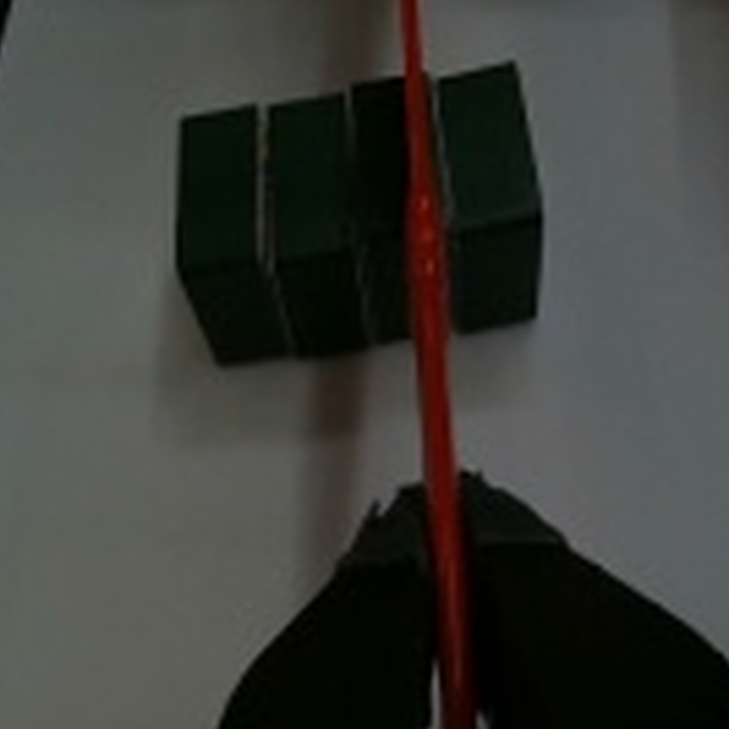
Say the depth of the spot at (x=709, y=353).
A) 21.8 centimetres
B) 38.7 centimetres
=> A
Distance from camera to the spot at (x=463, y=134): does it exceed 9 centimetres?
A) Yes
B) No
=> A
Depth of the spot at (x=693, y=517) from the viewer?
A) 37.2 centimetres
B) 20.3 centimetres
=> B
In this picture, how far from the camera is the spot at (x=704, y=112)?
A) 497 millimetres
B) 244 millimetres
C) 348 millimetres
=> B
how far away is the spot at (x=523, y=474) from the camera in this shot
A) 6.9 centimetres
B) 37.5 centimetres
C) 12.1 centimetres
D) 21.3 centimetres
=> D
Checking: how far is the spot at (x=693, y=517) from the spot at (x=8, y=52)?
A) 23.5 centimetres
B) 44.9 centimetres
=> A
